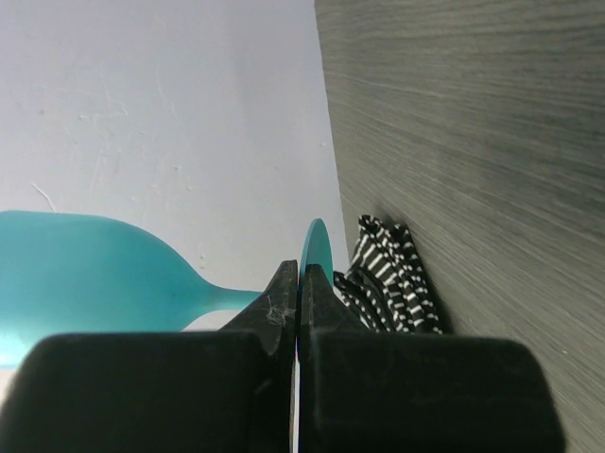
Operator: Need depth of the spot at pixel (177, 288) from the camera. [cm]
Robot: Roughly 16.6cm.
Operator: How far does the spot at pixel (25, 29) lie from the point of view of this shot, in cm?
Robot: Roughly 31.5cm.
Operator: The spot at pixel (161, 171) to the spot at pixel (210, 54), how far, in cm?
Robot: Roughly 13.2cm.
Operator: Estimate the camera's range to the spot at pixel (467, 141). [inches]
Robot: Roughly 6.9in.
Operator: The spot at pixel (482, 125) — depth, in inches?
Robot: Roughly 6.4in.
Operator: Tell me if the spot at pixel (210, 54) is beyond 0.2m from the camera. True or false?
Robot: True.
